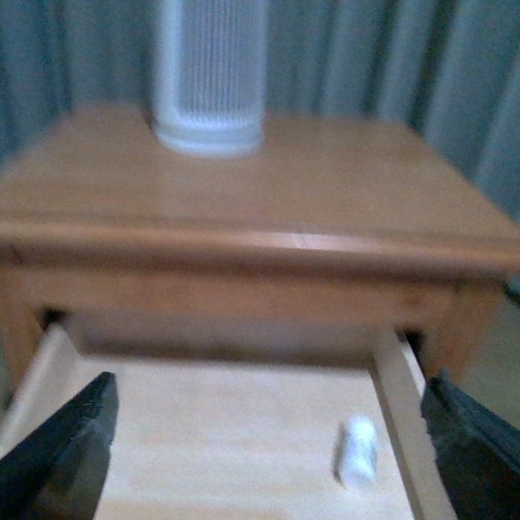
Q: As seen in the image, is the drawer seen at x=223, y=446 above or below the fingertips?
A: Below
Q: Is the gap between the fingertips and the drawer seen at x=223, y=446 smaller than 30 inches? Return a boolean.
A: True
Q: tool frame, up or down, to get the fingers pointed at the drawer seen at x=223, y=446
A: Down
